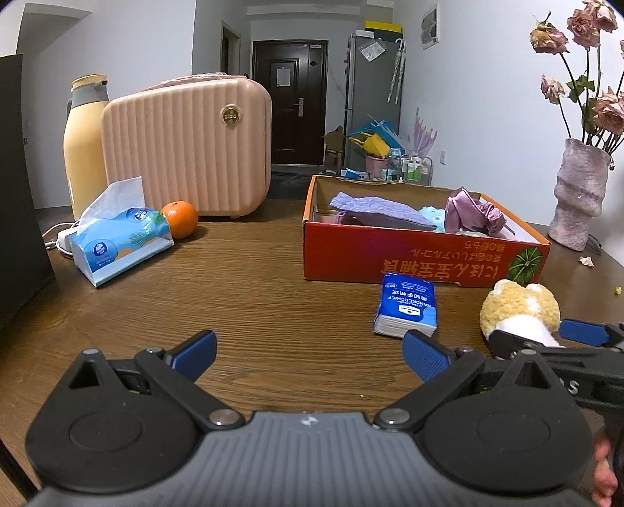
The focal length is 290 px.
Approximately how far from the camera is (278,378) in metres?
0.211

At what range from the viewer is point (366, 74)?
244.8 cm

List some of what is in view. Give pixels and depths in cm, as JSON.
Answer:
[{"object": "tissue pack", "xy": [121, 238], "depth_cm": 30.7}, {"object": "box", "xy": [390, 257], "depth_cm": 30.8}, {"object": "pink ribbed case", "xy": [187, 144], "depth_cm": 40.7}, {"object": "yellow flask", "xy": [84, 137], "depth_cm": 39.8}, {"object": "purple cloth", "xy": [374, 209], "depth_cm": 34.8}]

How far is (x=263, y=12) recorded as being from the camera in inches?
125.56

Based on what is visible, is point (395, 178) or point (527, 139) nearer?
point (527, 139)

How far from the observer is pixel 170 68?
2016 mm

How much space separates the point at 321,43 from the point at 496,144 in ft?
12.632

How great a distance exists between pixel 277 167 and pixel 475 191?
12.382ft

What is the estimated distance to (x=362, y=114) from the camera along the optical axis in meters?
2.660

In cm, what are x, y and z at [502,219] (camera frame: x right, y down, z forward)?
(24.2, -5.2, 30.7)

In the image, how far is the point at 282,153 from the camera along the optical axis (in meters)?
4.564

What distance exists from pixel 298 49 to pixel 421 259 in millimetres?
4710

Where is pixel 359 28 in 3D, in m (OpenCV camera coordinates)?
(0.755, -3.569, 3.388)

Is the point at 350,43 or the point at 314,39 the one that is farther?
the point at 314,39

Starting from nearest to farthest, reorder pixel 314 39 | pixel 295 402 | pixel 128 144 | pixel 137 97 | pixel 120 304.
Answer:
1. pixel 295 402
2. pixel 120 304
3. pixel 137 97
4. pixel 128 144
5. pixel 314 39

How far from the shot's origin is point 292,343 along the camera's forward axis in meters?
0.244

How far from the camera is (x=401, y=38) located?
2235 mm

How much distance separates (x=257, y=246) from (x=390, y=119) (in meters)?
2.824
